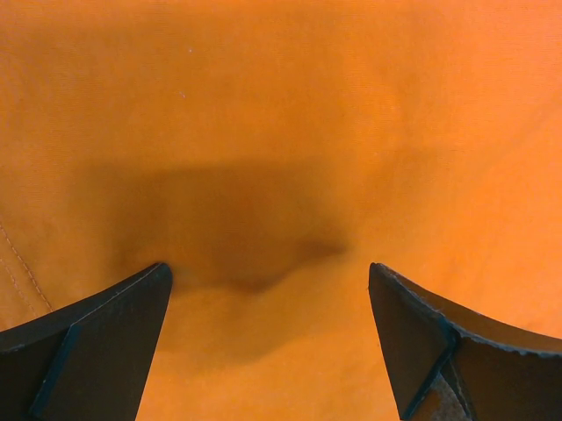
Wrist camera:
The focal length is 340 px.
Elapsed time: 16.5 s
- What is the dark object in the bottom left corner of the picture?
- A gripper finger
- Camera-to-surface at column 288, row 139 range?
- roughly 13.9cm
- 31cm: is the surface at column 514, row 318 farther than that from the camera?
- no
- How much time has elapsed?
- 16.5 s
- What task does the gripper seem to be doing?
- It seems to be handling or getting ready to grasp a piece of fabric.
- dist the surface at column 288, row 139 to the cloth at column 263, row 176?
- roughly 1.8cm
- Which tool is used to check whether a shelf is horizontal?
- A spirit level
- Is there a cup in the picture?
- No, there isn't a cup in view.
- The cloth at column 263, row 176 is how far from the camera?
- roughly 14.2cm
